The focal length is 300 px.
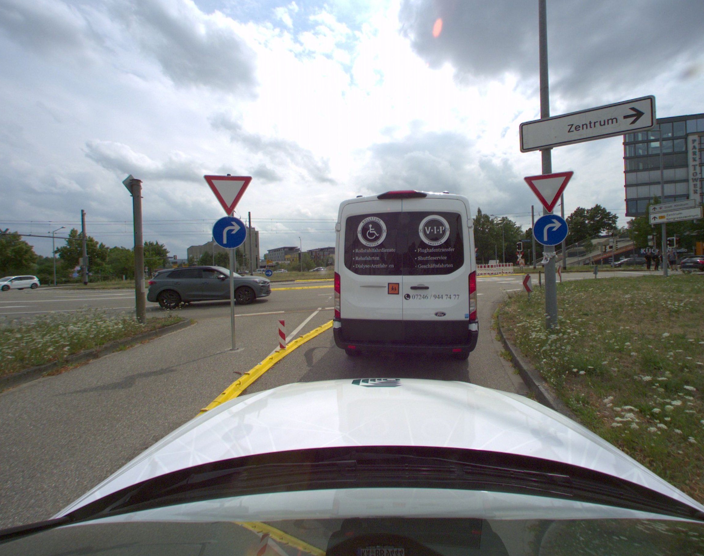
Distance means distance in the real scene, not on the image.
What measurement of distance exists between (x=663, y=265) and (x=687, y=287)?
815 inches

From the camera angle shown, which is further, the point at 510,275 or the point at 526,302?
the point at 510,275

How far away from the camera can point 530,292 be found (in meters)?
8.69

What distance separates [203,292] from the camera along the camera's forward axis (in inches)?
469

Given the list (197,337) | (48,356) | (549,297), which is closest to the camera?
(48,356)

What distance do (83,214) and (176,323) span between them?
39.6 meters

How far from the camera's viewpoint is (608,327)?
4.91 meters

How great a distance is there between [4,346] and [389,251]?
5.97m

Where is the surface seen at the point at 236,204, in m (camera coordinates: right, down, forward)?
(-2.14, -1.36, 5.64)

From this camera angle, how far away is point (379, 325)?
4.06 metres

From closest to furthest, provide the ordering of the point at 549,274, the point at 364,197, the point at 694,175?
1. the point at 364,197
2. the point at 549,274
3. the point at 694,175

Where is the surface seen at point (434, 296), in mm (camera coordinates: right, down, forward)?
(1095, 241, 3829)

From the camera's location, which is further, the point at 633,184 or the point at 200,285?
the point at 633,184

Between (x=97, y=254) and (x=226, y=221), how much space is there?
239 feet

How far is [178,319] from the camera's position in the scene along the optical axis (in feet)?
27.4

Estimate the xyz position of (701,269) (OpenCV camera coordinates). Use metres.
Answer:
(25.77, -0.58, 19.97)

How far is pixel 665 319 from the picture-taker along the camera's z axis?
5681 mm

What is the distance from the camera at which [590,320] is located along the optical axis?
5.92 meters

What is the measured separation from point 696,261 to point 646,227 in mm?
33007

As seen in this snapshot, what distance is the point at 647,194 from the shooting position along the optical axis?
5556 centimetres

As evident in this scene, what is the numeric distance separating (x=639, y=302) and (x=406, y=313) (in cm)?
858

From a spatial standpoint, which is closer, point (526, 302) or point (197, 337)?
point (197, 337)

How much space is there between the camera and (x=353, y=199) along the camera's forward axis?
4.18 metres
